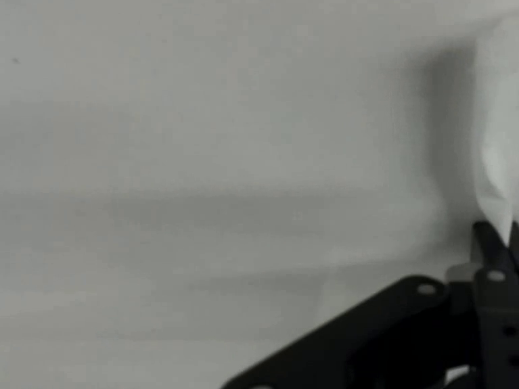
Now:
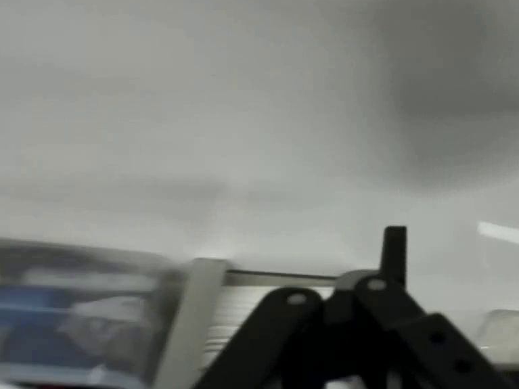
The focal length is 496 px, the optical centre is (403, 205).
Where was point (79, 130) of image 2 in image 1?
[83, 204]
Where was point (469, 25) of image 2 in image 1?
out of view
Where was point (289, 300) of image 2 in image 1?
on the gripper
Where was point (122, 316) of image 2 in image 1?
out of view
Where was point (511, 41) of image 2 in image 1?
out of view
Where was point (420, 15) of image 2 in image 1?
out of view
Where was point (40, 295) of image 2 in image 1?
out of view
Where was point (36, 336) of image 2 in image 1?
out of view
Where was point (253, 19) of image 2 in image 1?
out of view
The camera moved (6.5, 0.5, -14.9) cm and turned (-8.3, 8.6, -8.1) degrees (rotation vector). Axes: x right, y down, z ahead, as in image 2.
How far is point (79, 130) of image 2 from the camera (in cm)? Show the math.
Same point in image 1: (83, 204)
Lens distortion: small
Corrected for the turn = (83, 204) rotated by (8.3, -8.6, 8.1) degrees = (-33, 70)
Disparity in x = -33 - 79 = -112 px
Pixels from centre = -33 - 403 = -436 px
Depth = (focal length · move right - pixels from centre · move ahead) / disparity = (496 · 6.5 - (-436) · (-14.9)) / (-112) = (3224 - 6496.4) / (-112) = -3272.4 / (-112) = 29.2 cm
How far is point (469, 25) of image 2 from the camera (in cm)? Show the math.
Same point in image 1: out of view, so can't triangulate
Depth by eye ≈ 26.3 cm
